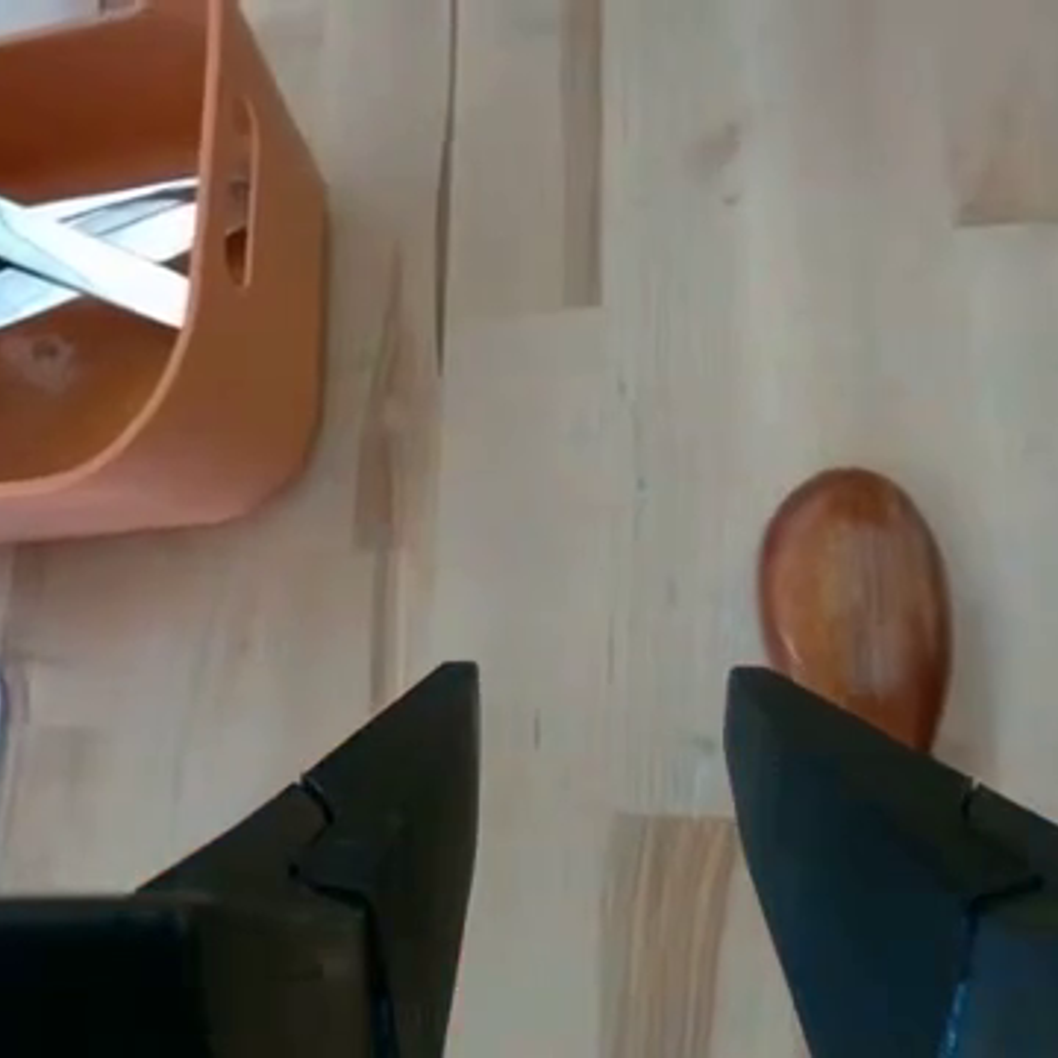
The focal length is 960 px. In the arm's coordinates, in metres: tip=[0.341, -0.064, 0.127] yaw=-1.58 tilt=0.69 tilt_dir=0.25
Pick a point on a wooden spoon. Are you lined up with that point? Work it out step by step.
Wooden spoon: pixel (853, 589)
Spot straight below the gripper: (673, 774)
Gap right in the picture: about 0.043 m
Gap up in the picture: about 0.038 m
Picture right, in the arm's axes = (cos(yaw), sin(yaw)) = (cos(-1.58), sin(-1.58)) = (-0.009, -1.000)
Picture up, in the arm's axes = (-sin(yaw), cos(yaw)) = (1.000, -0.009)
Move = gap right * picture right + gap up * picture up = 0.043 * (-0.009, -1.000) + 0.038 * (1.000, -0.009) = (0.038, -0.043) m
Goal = tip + move = (0.341, -0.064) + (0.038, -0.043) = (0.379, -0.107) m
Distance to move = sqrt(0.038^2 + (-0.043)^2) = 0.057 m
Lined up (within 0.02 m)? 0.057 >= 0.02, so no
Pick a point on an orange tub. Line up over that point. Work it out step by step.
Orange tub: pixel (89, 424)
Spot straight below the gripper: (673, 774)
Gap right in the picture: about -0.164 m
Gap up in the picture: about 0.103 m
Picture right, in the arm's axes = (cos(yaw), sin(yaw)) = (cos(-1.58), sin(-1.58)) = (-0.009, -1.000)
Picture up, in the arm's axes = (-sin(yaw), cos(yaw)) = (1.000, -0.009)
Move = gap right * picture right + gap up * picture up = -0.164 * (-0.009, -1.000) + 0.103 * (1.000, -0.009) = (0.104, 0.163) m
Goal = tip + move = (0.341, -0.064) + (0.104, 0.163) = (0.445, 0.099) m
Distance to move = sqrt(0.104^2 + 0.163^2) = 0.193 m
Lined up to begin with (within 0.02 m)? 0.193 >= 0.02, so no
